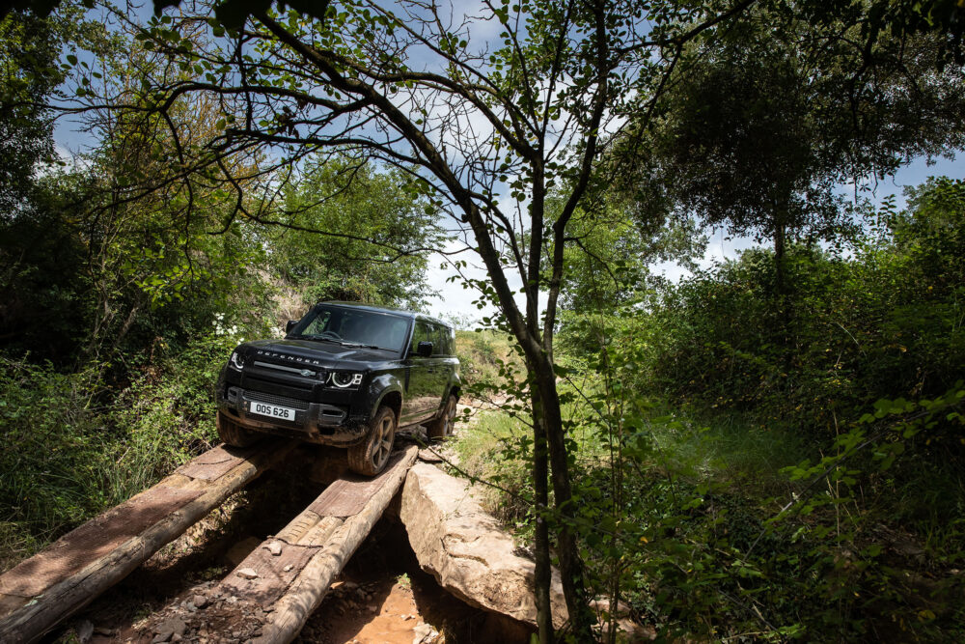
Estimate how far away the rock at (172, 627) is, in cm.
282.6
